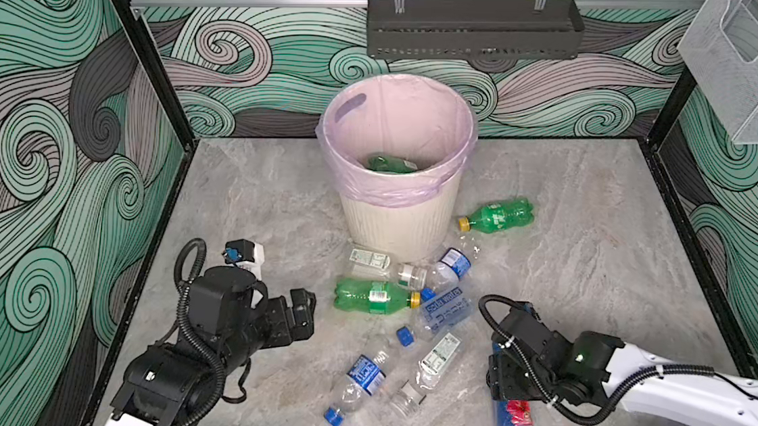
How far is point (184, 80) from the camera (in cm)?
114.5
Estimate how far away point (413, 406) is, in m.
0.800
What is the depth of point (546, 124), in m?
1.242
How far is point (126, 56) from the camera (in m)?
1.018
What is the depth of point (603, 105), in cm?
120.7
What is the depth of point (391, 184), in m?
0.789
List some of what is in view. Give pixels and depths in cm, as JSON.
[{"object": "green bottle near bin", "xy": [516, 213], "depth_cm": 103.3}, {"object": "white ribbed waste bin", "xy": [413, 230], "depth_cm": 91.5}]
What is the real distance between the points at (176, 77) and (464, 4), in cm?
67.1
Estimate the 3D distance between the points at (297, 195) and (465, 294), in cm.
45.2
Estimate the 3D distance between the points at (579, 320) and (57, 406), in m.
0.916
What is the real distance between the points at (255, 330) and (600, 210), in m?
0.812
